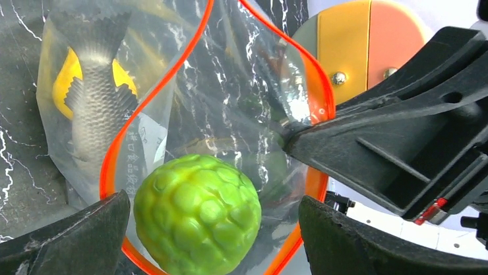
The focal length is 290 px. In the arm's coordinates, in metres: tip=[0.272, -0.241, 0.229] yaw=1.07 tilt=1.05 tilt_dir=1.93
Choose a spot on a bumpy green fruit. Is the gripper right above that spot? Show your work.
Bumpy green fruit: at (197, 214)
Going straight down, the gripper lands at: (71, 161)
Gap right in the picture ≈ -0.027 m, after correcting for the viewing angle (in raw pixels, the point is right of the landing spot)
Gap up in the picture ≈ 0.002 m
Picture right, in the arm's axes = (cos(yaw), sin(yaw)) = (cos(1.07), sin(1.07)) = (0.480, 0.877)
Picture up, in the arm's axes = (-sin(yaw), cos(yaw)) = (-0.877, 0.480)
Move = gap right · picture right + gap up · picture up = -0.027 · (0.480, 0.877) + 0.002 · (-0.877, 0.480) = (-0.015, -0.023) m
Target = tip + move = (0.272, -0.241) + (-0.015, -0.023) = (0.257, -0.264) m
Length of the move = √((-0.015)² + (-0.023)²) = 0.027 m
Lined up (within 0.02 m)? 0.027 ≥ 0.02, so no
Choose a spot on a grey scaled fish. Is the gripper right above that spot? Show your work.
Grey scaled fish: at (96, 99)
Going straight down, the gripper lands at: (71, 161)
Gap right in the picture ≈ 0.005 m
Gap up in the picture ≈ 0.056 m
Picture right, in the arm's axes = (cos(yaw), sin(yaw)) = (cos(1.07), sin(1.07)) = (0.480, 0.877)
Picture up, in the arm's axes = (-sin(yaw), cos(yaw)) = (-0.877, 0.480)
Move = gap right · picture right + gap up · picture up = 0.005 · (0.480, 0.877) + 0.056 · (-0.877, 0.480) = (-0.047, 0.031) m
Target = tip + move = (0.272, -0.241) + (-0.047, 0.031) = (0.225, -0.210) m
Length of the move = √((-0.047)² + 0.031²) = 0.056 m
Lined up (within 0.02 m)? 0.056 ≥ 0.02, so no
